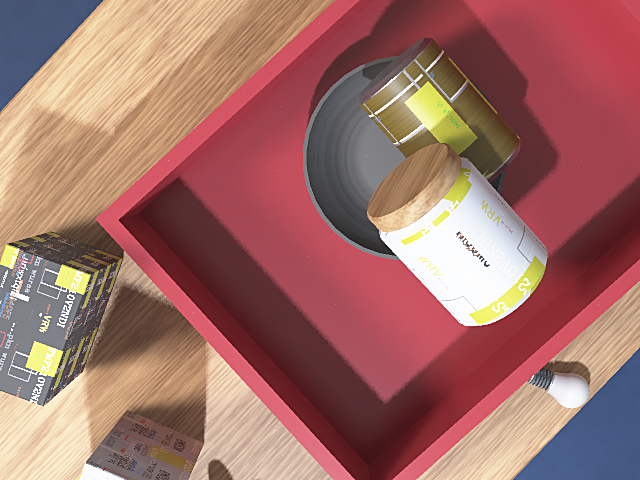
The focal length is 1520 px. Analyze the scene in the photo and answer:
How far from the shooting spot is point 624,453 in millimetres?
2016

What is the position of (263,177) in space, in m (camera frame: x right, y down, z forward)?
(-0.045, -0.050, 1.223)

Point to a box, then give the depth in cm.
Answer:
(50,312), 106.2 cm

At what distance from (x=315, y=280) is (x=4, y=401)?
272 mm

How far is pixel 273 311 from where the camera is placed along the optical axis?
4.032 feet

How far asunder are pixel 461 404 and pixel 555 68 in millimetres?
281

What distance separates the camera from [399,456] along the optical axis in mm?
1169

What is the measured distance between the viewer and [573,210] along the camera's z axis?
1.222 metres

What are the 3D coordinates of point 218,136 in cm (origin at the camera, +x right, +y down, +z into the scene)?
(-7.9, -8.0, 117.8)

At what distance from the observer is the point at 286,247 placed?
1226mm

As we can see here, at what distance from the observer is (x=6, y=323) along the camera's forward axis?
41.82 inches

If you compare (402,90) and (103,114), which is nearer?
(402,90)

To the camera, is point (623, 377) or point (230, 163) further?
point (623, 377)

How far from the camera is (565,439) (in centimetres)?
201.5

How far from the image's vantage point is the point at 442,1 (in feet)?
3.981

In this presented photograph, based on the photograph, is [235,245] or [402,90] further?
[235,245]

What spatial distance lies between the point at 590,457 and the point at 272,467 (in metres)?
0.879

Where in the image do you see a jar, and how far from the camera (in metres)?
[458,235], 1.053 metres

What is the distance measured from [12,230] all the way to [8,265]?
6.87 inches
